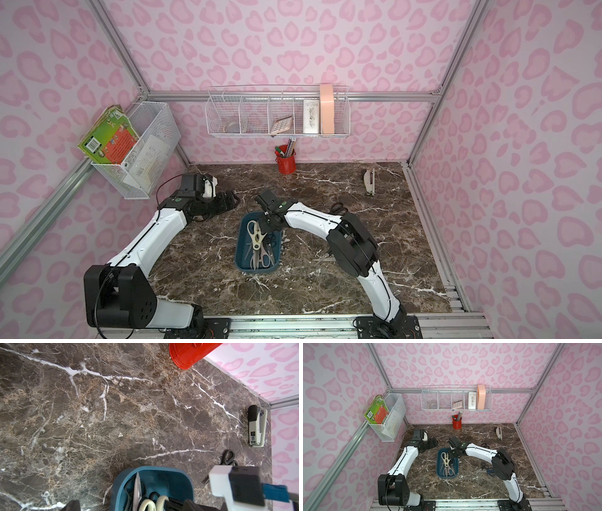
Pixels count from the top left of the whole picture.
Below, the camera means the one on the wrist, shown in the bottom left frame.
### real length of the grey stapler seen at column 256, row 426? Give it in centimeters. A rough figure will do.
15 cm

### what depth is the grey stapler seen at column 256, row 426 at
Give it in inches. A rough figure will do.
18 in

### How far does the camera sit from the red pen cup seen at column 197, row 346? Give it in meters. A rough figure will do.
0.28 m

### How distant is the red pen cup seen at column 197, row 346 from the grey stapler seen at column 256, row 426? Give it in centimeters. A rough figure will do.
41 cm

